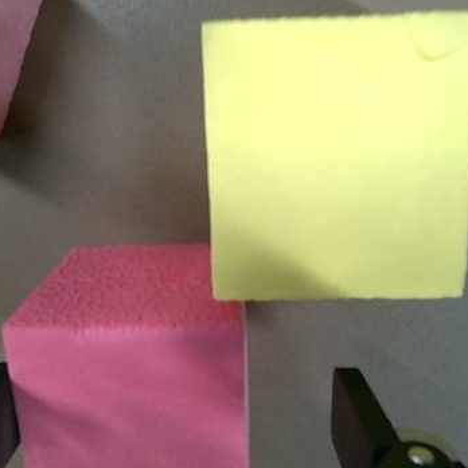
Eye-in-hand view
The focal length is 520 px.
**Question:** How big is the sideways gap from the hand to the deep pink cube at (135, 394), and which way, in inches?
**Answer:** Left: 0.4 inches

